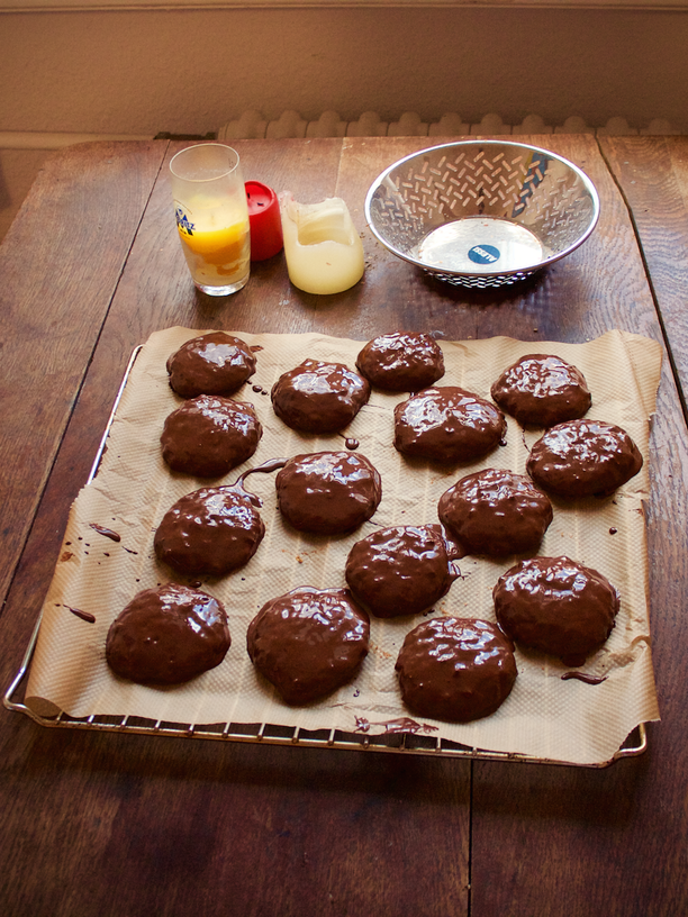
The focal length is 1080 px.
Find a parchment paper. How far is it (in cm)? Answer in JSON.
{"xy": [323, 557], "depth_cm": 83.0}
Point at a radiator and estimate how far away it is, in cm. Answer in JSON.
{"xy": [419, 127], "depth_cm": 133.1}
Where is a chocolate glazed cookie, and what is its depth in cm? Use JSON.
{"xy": [557, 607], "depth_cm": 77.0}
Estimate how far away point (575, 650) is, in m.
0.761
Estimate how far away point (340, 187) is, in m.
1.097
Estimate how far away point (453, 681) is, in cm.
74.4
